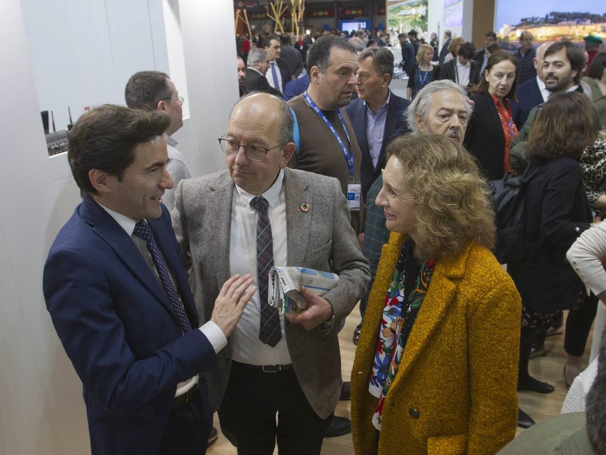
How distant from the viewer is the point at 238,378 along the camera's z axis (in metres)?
1.76

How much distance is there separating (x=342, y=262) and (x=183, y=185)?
25.9 inches

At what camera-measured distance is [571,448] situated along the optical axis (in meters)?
0.75

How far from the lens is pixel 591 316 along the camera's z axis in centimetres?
313

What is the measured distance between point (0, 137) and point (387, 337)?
5.78 ft

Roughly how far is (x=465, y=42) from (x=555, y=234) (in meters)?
7.00

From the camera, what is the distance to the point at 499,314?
134 centimetres

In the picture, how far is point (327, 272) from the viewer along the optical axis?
63.9 inches

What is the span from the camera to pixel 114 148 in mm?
1302

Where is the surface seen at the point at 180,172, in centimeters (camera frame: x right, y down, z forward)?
(-68, -30, 266)

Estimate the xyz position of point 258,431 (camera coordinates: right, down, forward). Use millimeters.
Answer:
(-171, 789, 1853)

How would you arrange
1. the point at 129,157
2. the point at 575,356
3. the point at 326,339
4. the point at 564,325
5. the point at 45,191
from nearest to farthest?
the point at 129,157, the point at 326,339, the point at 45,191, the point at 575,356, the point at 564,325

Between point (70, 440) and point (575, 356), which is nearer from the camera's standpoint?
point (70, 440)

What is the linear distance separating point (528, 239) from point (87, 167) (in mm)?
2285

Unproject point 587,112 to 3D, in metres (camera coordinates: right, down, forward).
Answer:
(1.51, -0.61, 2.58)

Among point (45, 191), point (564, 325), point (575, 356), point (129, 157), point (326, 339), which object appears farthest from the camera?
point (564, 325)

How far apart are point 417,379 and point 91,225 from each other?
1.05 meters

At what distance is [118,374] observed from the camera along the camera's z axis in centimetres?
124

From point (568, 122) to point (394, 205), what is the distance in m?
1.58

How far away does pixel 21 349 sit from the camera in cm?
213

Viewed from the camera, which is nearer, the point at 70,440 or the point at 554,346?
the point at 70,440

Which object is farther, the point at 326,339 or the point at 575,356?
the point at 575,356

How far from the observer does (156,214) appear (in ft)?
4.68
